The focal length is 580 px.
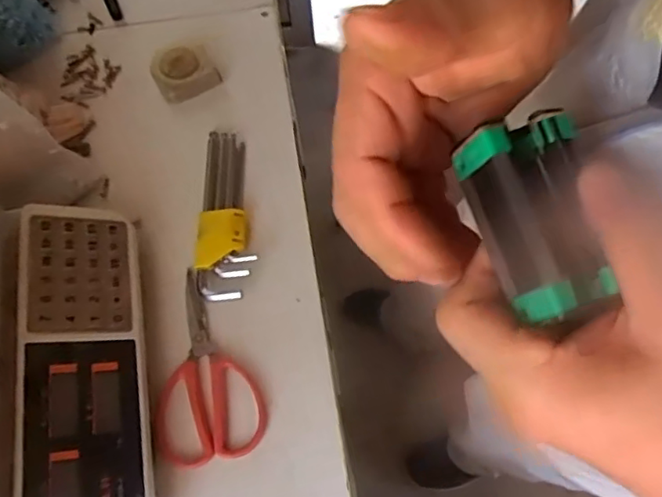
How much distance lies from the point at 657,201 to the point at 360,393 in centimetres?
117.5

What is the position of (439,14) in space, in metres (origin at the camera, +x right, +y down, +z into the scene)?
(0.030, -0.066, 0.162)

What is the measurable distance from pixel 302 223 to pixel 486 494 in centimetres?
90.2

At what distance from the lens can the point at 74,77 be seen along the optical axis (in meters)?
0.732

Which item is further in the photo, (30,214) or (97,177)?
(97,177)

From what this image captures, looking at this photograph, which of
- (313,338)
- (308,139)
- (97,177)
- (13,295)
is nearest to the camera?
(13,295)

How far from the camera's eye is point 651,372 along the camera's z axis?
18.8cm

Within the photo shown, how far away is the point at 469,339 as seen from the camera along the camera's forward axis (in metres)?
0.212

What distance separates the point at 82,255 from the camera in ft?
1.855

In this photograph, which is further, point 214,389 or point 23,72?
point 23,72

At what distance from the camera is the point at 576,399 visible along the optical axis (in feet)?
0.636

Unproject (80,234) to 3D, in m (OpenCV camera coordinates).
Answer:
(-0.242, -0.013, 0.575)

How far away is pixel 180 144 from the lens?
68.9 centimetres

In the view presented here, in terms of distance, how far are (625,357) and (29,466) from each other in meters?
0.460

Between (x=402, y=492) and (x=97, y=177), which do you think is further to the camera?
(x=402, y=492)

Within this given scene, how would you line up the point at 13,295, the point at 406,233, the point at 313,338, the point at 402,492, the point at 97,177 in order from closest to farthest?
the point at 406,233
the point at 13,295
the point at 313,338
the point at 97,177
the point at 402,492

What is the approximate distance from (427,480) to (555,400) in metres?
1.153

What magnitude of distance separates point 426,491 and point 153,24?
1032 millimetres

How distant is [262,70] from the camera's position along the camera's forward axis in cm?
72.1

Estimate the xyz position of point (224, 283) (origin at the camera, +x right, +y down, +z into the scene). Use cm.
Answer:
(-10.6, 3.5, 58.6)

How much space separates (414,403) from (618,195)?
118.7 centimetres

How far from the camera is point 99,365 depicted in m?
0.533

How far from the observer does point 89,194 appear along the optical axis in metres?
0.656
